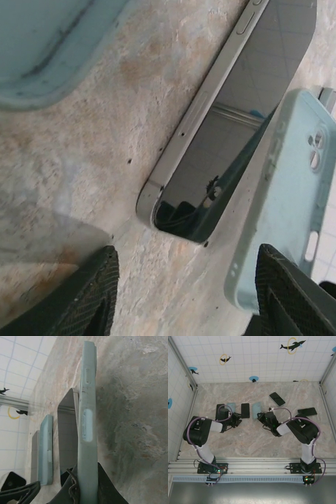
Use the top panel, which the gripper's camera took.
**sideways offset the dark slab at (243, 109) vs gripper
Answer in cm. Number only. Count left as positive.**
-2.8

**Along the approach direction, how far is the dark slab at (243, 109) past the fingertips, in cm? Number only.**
6.7

